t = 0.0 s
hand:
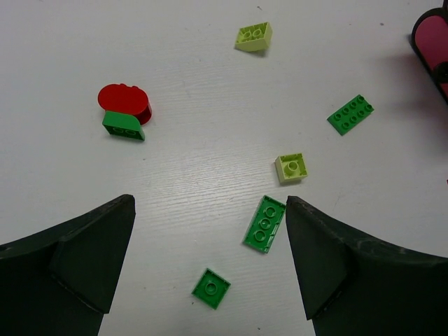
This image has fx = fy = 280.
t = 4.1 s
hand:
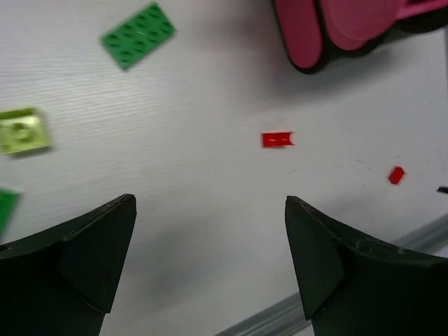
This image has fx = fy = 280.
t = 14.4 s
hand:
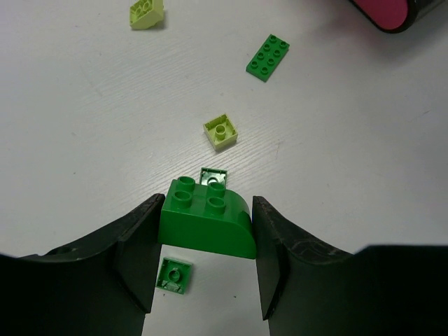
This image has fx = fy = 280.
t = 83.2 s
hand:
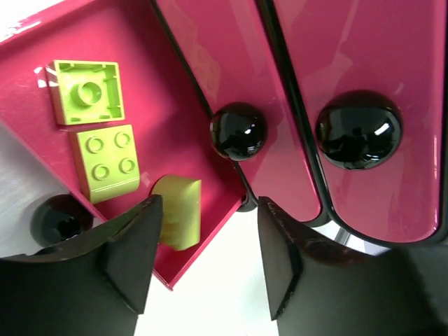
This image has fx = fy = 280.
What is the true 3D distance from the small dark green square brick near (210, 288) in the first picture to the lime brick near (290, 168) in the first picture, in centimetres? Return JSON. {"value_cm": 17.7}
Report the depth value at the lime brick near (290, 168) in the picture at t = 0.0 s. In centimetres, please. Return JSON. {"value_cm": 35.8}
